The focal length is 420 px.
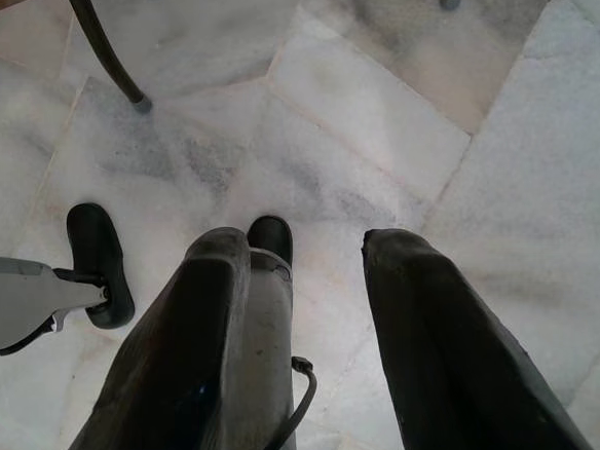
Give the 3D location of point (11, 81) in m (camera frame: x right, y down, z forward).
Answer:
(-0.449, -0.223, 0.617)

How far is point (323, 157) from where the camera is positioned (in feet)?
2.031

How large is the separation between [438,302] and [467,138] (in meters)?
0.610

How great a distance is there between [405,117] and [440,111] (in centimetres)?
5.2

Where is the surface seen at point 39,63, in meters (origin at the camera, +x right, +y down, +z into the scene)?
(-0.402, -0.250, 0.611)

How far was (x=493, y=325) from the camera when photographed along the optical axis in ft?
0.212

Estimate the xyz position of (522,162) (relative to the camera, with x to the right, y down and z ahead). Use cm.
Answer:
(33.3, -9.4, 61.8)

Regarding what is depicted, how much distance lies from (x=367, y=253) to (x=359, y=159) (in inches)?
21.12

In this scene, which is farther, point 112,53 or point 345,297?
point 345,297

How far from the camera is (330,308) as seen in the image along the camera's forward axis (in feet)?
2.112

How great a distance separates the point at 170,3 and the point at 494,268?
2.088 feet

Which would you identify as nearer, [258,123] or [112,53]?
[112,53]

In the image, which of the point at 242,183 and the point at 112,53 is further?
the point at 242,183

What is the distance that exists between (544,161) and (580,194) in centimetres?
7.5

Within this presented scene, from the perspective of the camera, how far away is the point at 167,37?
1.982 feet

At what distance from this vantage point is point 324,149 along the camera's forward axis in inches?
24.32

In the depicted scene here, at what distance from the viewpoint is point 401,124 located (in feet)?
2.010

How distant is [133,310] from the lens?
65.1 centimetres

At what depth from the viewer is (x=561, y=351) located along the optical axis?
65.6cm

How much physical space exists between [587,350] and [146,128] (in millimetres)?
766

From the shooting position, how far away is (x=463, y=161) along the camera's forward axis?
618 millimetres
